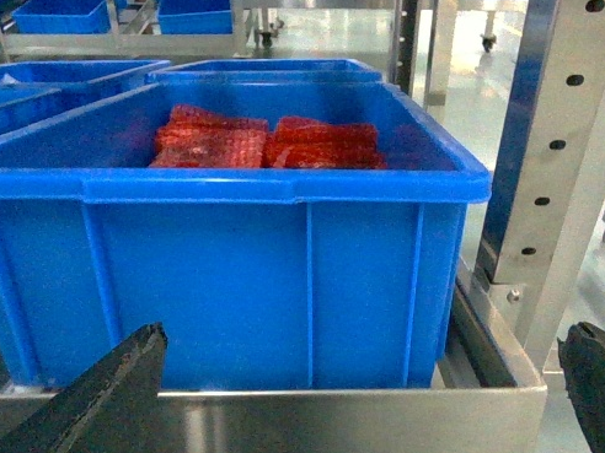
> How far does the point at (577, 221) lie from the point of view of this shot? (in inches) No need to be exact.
17 in or so.
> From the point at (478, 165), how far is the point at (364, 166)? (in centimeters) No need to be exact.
Around 32 cm, point to point.
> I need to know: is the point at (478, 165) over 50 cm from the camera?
no
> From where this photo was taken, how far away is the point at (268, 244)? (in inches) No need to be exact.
12 in from the camera.
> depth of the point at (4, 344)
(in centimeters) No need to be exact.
The camera is 35 cm from the point at (4, 344).
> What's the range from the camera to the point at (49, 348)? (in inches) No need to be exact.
Looks like 13 in.
